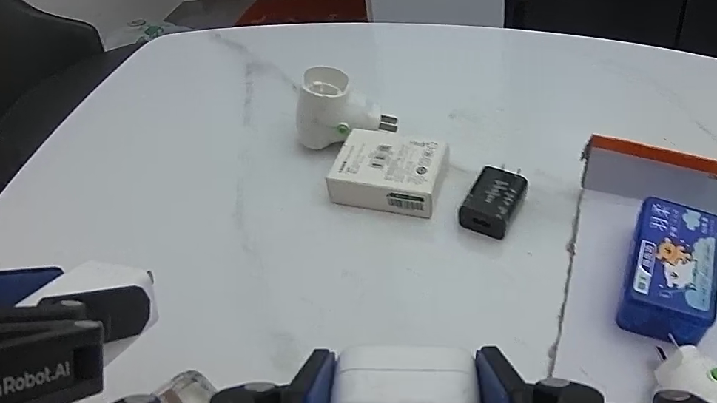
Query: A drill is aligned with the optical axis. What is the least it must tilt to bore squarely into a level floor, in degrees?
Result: 46°
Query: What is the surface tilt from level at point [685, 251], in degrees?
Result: 2°
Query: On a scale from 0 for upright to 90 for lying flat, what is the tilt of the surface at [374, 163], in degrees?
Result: 89°
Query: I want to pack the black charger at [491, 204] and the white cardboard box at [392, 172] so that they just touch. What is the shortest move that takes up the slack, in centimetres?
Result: 1.8 cm
